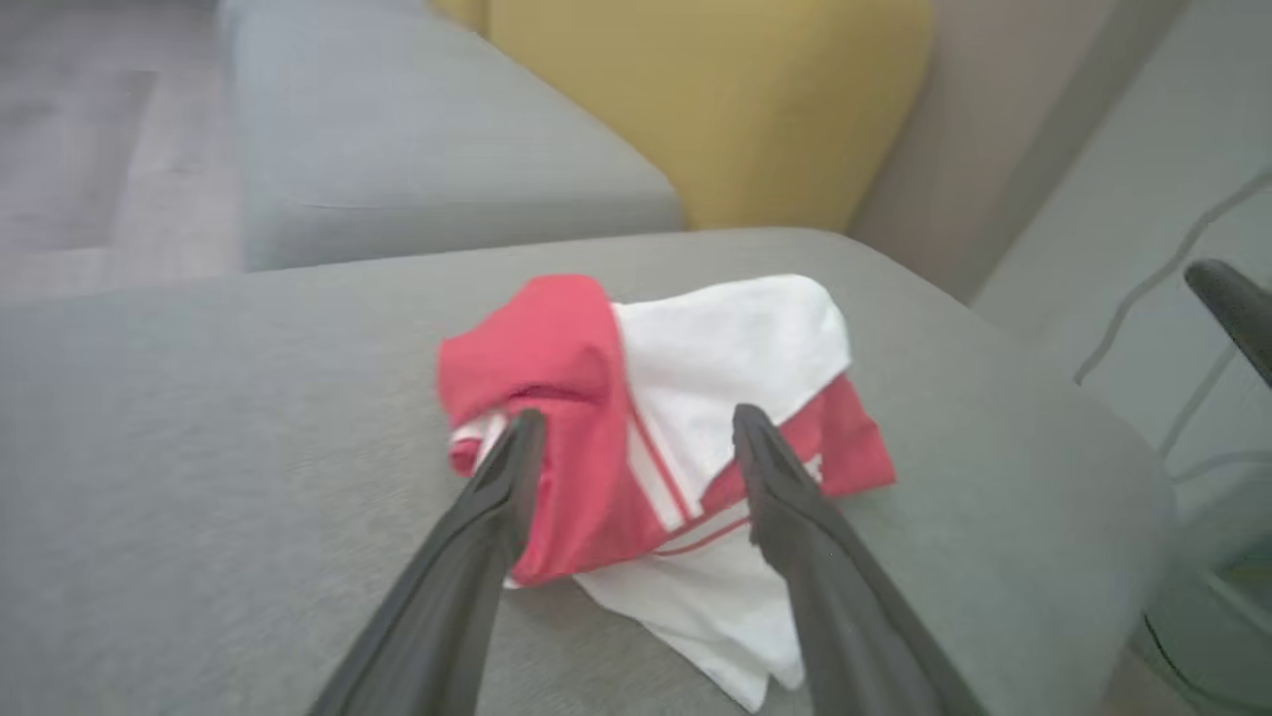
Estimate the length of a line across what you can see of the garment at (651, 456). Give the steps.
True size ~ 14.7 cm
Opposite edges: (582, 585), (747, 280)
Size in pixels = sqrt((747 - 582)**2 + (585 - 280)**2) = 347 px
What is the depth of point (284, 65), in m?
0.73
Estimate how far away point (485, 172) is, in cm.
59.1
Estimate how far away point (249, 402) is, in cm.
23.8
